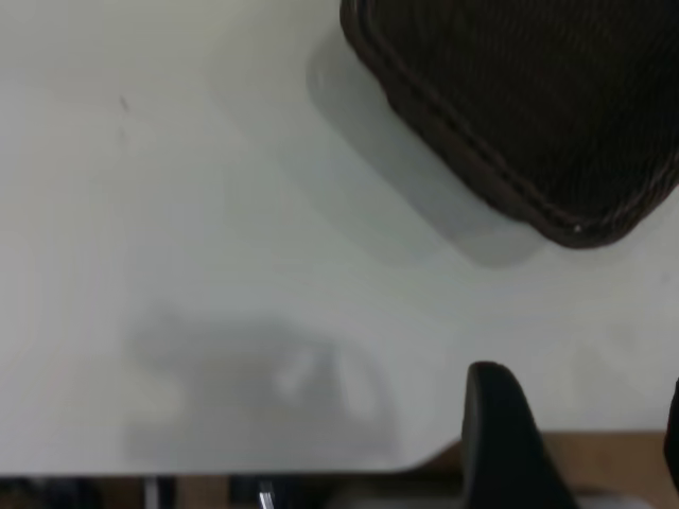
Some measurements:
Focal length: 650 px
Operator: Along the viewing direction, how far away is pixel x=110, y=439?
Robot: Approximately 38.3 centimeters.
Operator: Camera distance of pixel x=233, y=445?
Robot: Approximately 39.2 centimeters.
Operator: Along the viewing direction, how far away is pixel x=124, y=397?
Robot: Approximately 38.7 centimeters.
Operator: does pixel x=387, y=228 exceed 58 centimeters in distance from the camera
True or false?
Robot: False.
